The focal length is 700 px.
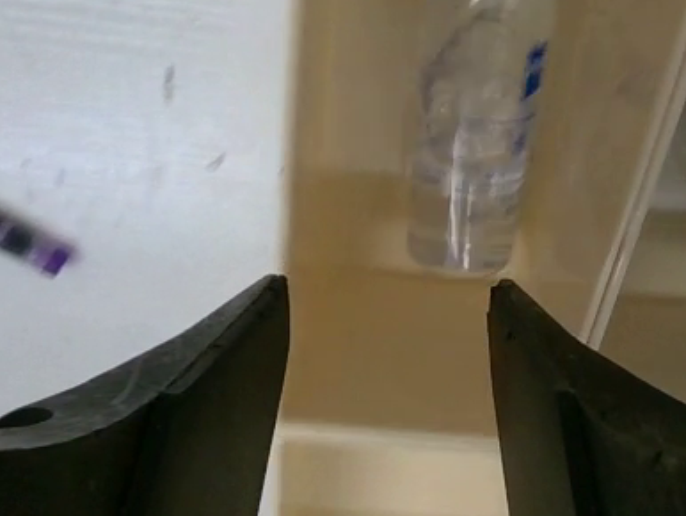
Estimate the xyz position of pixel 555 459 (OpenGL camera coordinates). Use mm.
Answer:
(24, -23, -79)

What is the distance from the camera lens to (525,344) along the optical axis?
0.344ft

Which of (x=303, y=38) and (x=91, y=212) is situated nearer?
(x=303, y=38)

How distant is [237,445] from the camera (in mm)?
113

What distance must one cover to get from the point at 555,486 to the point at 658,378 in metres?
0.152

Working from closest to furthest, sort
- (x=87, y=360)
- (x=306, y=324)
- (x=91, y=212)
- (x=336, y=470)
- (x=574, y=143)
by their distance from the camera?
(x=574, y=143), (x=306, y=324), (x=91, y=212), (x=87, y=360), (x=336, y=470)

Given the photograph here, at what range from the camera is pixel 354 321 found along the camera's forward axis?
0.215 m

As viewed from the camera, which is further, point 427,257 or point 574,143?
point 427,257

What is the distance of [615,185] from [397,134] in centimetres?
7.9

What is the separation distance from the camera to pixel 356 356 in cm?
20.3

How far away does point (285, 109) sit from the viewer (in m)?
0.208

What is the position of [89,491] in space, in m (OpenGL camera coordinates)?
(-0.022, -0.020, -0.065)

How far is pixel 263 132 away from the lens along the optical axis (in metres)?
0.216

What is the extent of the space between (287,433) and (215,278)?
0.265ft

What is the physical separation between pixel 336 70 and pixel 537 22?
0.061 meters

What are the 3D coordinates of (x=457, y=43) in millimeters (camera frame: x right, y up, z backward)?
(31, 57, -182)

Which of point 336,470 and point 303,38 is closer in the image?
point 303,38

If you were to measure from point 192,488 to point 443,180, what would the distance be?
0.418 ft

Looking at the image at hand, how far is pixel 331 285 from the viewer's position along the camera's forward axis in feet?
0.743

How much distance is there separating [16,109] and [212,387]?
0.512 feet

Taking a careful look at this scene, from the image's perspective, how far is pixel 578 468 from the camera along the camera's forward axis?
68 mm

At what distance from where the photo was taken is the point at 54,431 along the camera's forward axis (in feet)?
0.240

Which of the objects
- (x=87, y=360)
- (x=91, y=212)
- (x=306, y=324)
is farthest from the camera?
(x=87, y=360)
